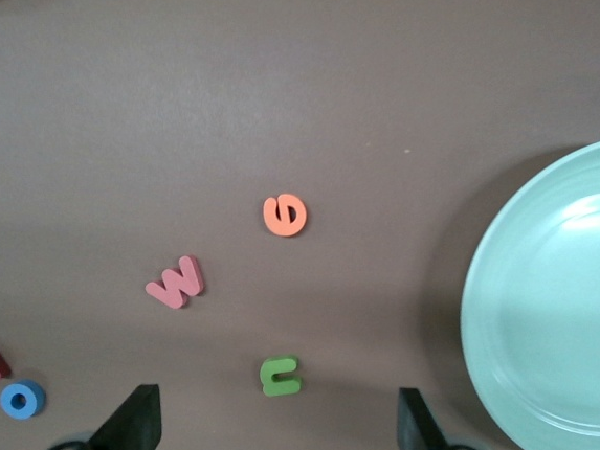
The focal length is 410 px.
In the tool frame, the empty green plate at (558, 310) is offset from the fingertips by 16.3cm right, 1.4cm up and 8.1cm forward.
